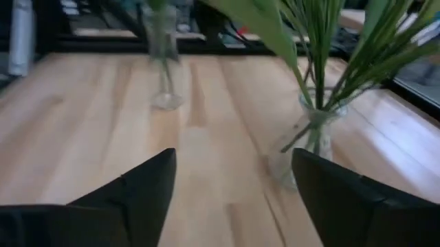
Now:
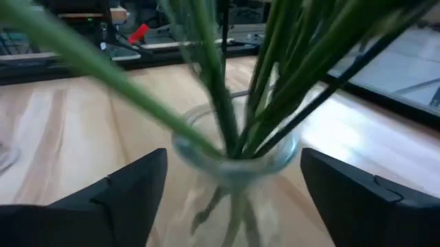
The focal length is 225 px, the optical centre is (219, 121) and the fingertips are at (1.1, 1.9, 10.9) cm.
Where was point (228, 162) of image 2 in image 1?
[317, 110]
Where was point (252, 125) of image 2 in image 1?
[331, 100]
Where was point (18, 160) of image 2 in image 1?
[183, 102]
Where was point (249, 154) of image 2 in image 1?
[326, 109]
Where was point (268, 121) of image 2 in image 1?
[338, 99]
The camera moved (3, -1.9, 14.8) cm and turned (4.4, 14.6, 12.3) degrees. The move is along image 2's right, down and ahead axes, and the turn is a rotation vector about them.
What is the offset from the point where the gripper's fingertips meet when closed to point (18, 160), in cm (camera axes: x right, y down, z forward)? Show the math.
Same point in image 1: (183, 102)
Lens distortion: small
Corrected for the turn = (183, 102) rotated by (-4.4, -14.6, -12.3) degrees = (119, 134)
Disparity in x = 119 - 18 = 101 px
Pixels from centre = 119 - 219 = -100 px
Depth = (focal length × move right - pixels from centre × move ahead) / disparity = (225 × 3 - (-100) × 14.8) / 101 = (675 - (-1480)) / 101 = 2155 / 101 = 21.3 cm
Right of the camera ≈ -19.4 cm
Down from the camera ≈ 3.9 cm
Offset = (right, down, depth) - fingertips = (-19.4, 3.9, 21.3) - (1.1, 1.9, 10.9) = (-20.5, 2.0, 10.4) cm
Between the fingers? no
